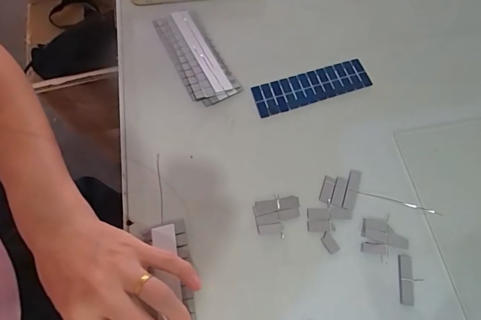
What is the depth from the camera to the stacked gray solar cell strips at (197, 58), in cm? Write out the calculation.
Edge pixels: (173, 12), (220, 101)
Actual size across the view ≈ 11.2 cm
Size in pixels = √((220 − 173)² + (101 − 12)²) = 101 px
Focal length ≈ 350 px
Distance from the camera = focal length × actual size ÷ size in pixels = 350 × 11.2 ÷ 101 = 38.8 cm
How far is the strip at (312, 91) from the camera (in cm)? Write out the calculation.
Edge pixels: (255, 104), (367, 72)
Actual size across the view ≈ 12.4 cm
Size in pixels = √((367 − 255)² + (104 − 72)²) = 116 px
Distance from the camera = focal length × actual size ÷ size in pixels = 350 × 12.4 ÷ 116 = 37.4 cm
